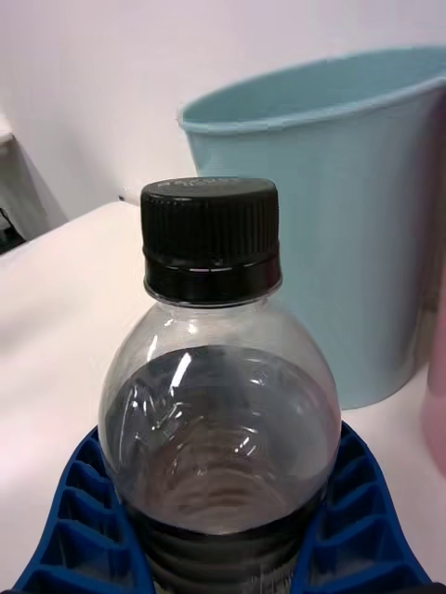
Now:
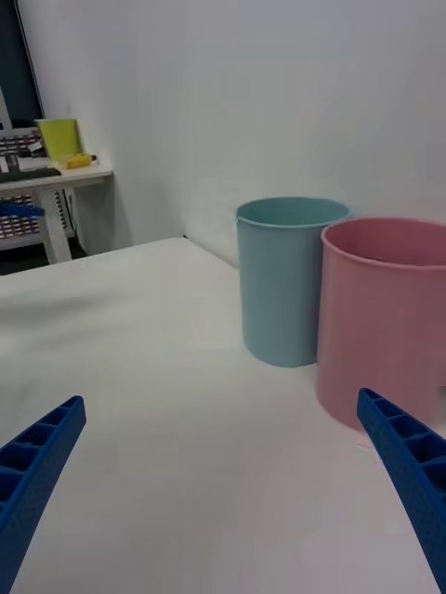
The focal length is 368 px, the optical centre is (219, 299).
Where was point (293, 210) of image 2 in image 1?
[295, 96]
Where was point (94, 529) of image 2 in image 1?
out of view
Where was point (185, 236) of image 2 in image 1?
[121, 197]
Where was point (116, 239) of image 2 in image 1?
[49, 218]
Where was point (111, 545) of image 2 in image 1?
out of view
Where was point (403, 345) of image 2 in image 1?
out of view
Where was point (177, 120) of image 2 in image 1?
[53, 12]
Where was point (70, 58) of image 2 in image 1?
out of view
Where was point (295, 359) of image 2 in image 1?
[368, 392]
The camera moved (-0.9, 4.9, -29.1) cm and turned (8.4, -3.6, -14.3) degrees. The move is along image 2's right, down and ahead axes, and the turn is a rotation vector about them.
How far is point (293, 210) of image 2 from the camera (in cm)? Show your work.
Same point in image 1: (295, 96)
Lens distortion: small
Without the rotation = (295, 96) rotated by (-8.4, 3.6, 14.3) degrees = (353, 184)
Parallax in x = 353 - 293 = 60 px
Pixels from centre = 353 - 219 = 134 px
Depth = (focal length × move right - pixels from centre × move ahead) / parallax = (368 × (-0.9) - 134 × (-29.1)) / 60 = (-331.2 - (-3899.4)) / 60 = 3568.2 / 60 = 59.5 cm
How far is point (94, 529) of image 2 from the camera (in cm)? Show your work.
Same point in image 1: out of view, so can't triangulate
Depth ≈ 35.1 cm
